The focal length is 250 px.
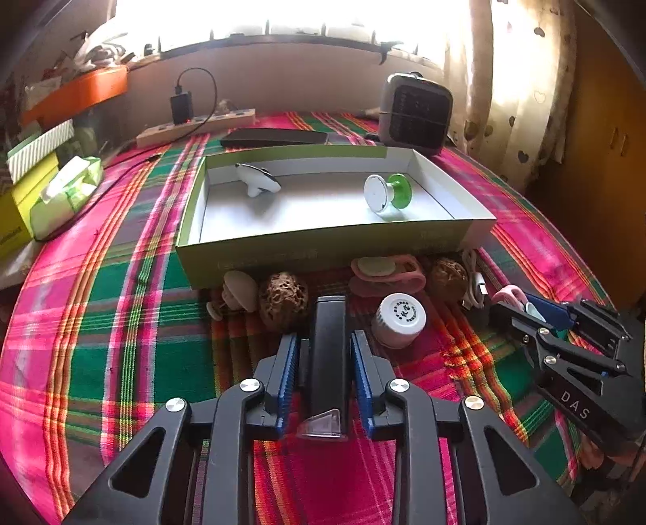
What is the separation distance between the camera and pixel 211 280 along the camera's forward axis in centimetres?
14.0

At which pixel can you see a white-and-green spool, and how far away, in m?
(388, 193), 0.197 m

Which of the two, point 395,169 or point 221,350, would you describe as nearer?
point 221,350

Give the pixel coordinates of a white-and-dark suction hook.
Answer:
(256, 182)

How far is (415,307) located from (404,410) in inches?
2.78

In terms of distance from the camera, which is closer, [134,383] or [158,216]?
[134,383]

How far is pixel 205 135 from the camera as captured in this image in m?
0.376

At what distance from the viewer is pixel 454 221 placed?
6.22 inches

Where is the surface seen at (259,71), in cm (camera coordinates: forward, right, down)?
(43.6, -15.3, -48.7)

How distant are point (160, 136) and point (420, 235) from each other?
0.497m

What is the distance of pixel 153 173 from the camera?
26.1cm

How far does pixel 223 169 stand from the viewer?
0.223 meters

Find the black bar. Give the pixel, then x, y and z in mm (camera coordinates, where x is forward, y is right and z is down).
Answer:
(328,355), at (100, 2, 34)

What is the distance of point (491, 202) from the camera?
0.917 feet

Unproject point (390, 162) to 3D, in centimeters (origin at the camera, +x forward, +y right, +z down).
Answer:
(27.0, 8.2, -13.4)

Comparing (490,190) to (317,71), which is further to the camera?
(317,71)

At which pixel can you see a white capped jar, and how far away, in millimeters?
[400,321], 121 millimeters

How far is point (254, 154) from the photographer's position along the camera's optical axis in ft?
0.730

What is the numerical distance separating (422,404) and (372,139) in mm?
423

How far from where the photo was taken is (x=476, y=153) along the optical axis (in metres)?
0.466

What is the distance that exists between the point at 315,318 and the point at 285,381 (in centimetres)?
3.6

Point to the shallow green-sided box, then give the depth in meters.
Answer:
[323,246], 0.145 meters
